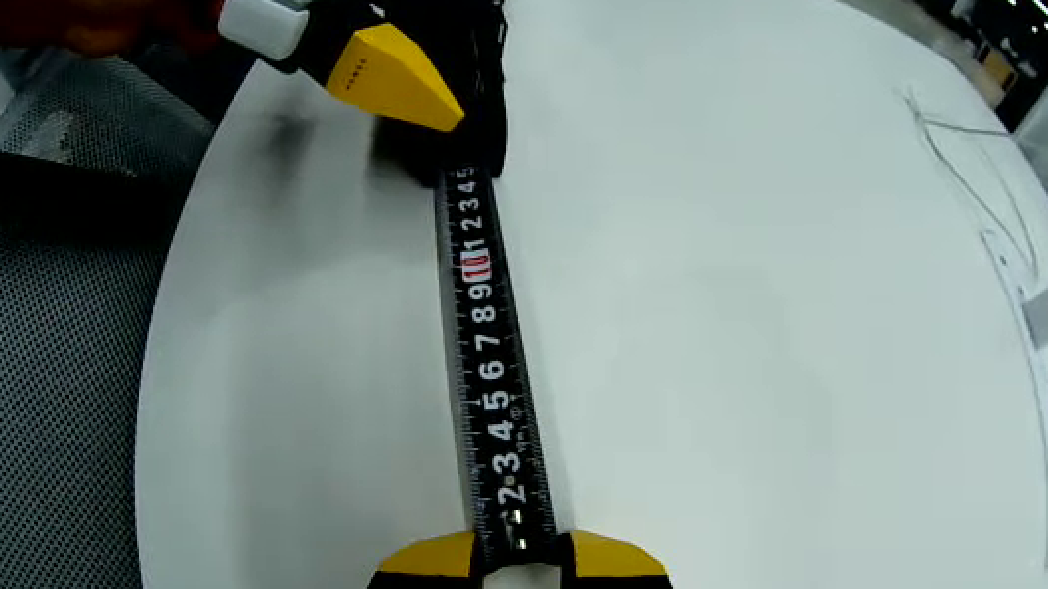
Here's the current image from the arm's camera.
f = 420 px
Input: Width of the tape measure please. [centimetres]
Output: 2.3 cm
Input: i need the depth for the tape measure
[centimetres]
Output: 11.8 cm
